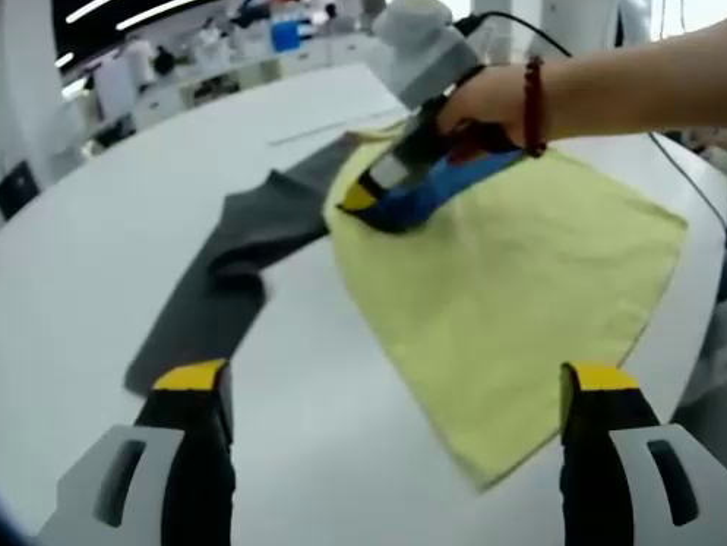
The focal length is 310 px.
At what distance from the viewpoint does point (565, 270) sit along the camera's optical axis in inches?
8.39

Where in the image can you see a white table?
[75, 287]

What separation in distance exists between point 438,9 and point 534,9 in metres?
4.722

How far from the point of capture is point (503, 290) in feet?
0.690

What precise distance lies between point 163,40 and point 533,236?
6.479 m

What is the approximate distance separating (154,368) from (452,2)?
5696mm

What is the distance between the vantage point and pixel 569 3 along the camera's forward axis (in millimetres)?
2311

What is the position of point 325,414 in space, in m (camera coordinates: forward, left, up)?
(0.168, 0.023, -0.083)

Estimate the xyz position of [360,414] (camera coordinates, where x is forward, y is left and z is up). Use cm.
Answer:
(16.6, 0.3, -8.2)

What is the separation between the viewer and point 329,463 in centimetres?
14.7

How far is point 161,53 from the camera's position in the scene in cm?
361.5

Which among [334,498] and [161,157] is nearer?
[334,498]

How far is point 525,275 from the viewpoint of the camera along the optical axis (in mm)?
216

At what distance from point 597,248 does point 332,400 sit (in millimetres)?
252

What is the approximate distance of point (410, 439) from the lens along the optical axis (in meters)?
0.152

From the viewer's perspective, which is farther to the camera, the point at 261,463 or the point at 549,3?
the point at 549,3

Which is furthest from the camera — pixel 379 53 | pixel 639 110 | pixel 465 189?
pixel 465 189

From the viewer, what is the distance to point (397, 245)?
255mm
